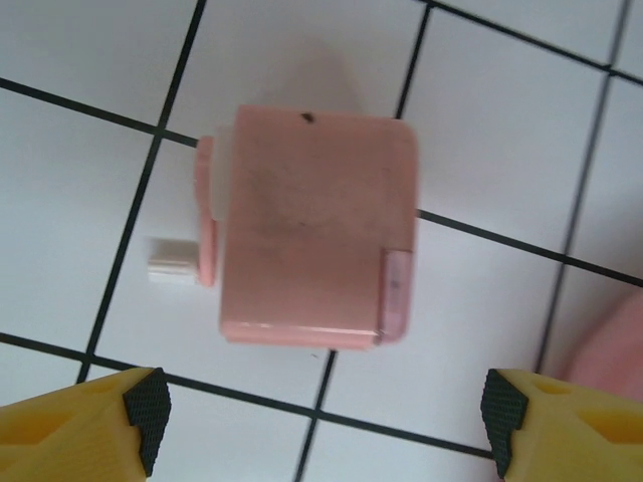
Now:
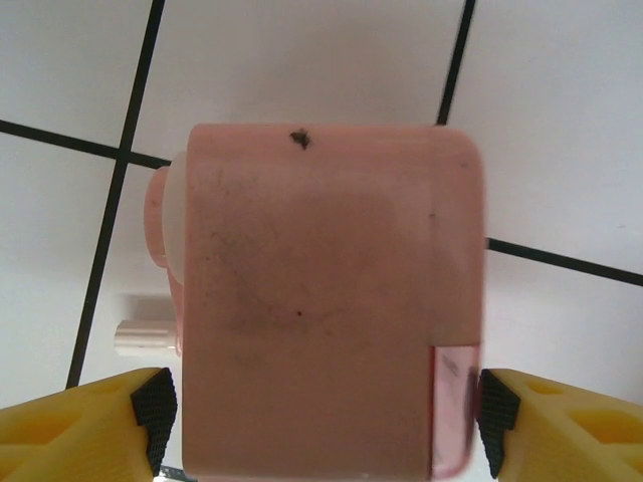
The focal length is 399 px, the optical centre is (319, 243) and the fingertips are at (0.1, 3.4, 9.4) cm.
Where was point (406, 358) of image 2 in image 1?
[366, 255]
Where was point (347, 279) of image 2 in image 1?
[333, 204]
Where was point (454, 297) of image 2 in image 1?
[397, 219]
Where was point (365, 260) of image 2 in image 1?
[344, 193]
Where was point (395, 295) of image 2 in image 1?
[362, 216]
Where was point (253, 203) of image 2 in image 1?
[276, 154]
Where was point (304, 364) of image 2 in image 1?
[302, 255]
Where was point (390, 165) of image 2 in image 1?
[362, 137]
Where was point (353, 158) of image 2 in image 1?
[339, 132]
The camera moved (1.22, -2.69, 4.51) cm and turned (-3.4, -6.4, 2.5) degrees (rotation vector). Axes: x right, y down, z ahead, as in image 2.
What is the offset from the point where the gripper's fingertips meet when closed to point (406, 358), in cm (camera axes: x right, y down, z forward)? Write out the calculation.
Match in image 1: (366, 255)
Lens distortion: small
With the camera's turn undone = (366, 255) rotated by (3.4, 6.4, -2.5) degrees = (412, 228)
Disparity in y = 228 - 358 = -130 px
Pixels from centre = 228 - 243 = -15 px
Depth = (focal length × move down - pixels from centre × move ahead) / disparity = (399 × (-2.69) - (-15) × 4.51) / (-130) = (-1073.31 - (-67.65)) / (-130) = -1005.66 / (-130) = 7.7 cm
Right of the camera = (x - centre x) × depth / focal length = (406 - 319) × 7.7 / 399 = 1.7 cm
Down from the camera = (y - centre y) × depth / focal length = (358 - 243) × 7.7 / 399 = 2.2 cm
Offset = (right, down, depth) - fingertips = (1.7, 2.2, 7.7) - (0.1, 3.4, 9.4) = (1.6, -1.2, -1.7) cm
Between the fingers? maybe
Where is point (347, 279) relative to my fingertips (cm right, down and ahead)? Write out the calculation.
Match in image 1: (333, 204)
Lens distortion: small
With the camera's turn undone = (333, 204) rotated by (3.4, 6.4, -2.5) degrees = (376, 178)
Disparity in y = 178 - 279 = -101 px
Pixels from centre = 178 - 243 = -65 px
Depth = (focal length × move down - pixels from centre × move ahead) / disparity = (399 × (-2.69) - (-65) × 4.51) / (-101) = (-1073.31 - (-293.15)) / (-101) = -780.16 / (-101) = 7.7 cm
Right of the camera = (x - centre x) × depth / focal length = (347 - 319) × 7.7 / 399 = 0.5 cm
Down from the camera = (y - centre y) × depth / focal length = (279 - 243) × 7.7 / 399 = 0.7 cm
Offset = (right, down, depth) - fingertips = (0.5, 0.7, 7.7) - (0.1, 3.4, 9.4) = (0.4, -2.7, -1.7) cm
Between the fingers? no
